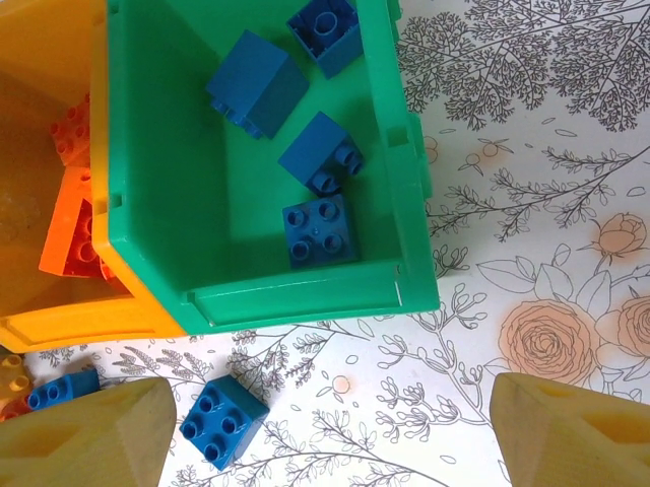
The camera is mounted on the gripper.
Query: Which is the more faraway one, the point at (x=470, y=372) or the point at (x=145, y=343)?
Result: The point at (x=145, y=343).
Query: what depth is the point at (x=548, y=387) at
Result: 82 mm.
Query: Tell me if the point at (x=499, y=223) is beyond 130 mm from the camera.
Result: Yep.
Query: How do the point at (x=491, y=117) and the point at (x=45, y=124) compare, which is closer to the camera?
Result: The point at (x=491, y=117).
